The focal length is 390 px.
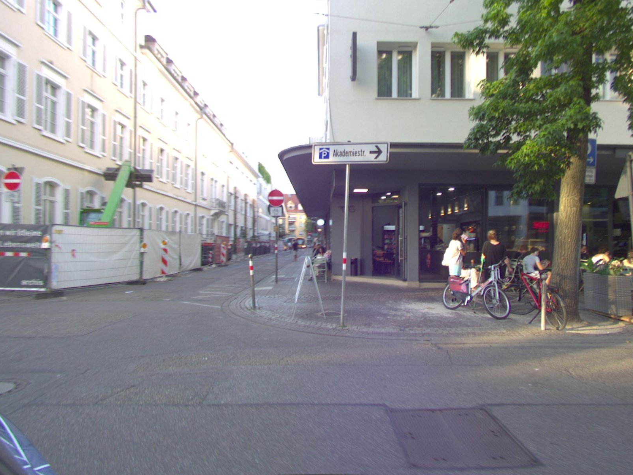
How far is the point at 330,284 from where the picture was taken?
12893 mm

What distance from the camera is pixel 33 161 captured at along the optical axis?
15.4 meters

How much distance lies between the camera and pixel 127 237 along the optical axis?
44.7 ft

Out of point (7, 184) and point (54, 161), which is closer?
point (7, 184)

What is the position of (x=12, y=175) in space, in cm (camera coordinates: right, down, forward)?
(-1096, -217, 1443)

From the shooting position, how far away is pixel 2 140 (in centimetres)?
1388

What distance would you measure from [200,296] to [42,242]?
4.50 m

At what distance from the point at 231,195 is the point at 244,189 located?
8.08 meters

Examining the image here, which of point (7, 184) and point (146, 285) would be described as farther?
point (146, 285)

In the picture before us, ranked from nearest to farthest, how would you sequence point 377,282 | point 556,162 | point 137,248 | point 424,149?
1. point 556,162
2. point 424,149
3. point 377,282
4. point 137,248

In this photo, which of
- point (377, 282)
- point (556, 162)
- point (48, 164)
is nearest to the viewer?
point (556, 162)

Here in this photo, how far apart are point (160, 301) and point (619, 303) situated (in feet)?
33.0

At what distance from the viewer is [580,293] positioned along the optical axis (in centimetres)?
720

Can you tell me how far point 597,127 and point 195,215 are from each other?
3286 centimetres

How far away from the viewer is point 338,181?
38.4 feet

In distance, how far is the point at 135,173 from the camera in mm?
19739

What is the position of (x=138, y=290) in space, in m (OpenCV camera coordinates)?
(-5.60, 1.62, 12.52)

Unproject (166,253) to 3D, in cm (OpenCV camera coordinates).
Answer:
(-591, 62, 1564)

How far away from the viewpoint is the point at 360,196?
1387 centimetres

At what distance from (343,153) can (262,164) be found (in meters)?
71.6

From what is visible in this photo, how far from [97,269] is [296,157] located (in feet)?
24.0

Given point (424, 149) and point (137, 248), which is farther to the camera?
point (137, 248)

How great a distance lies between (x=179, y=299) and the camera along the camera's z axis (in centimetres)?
1052
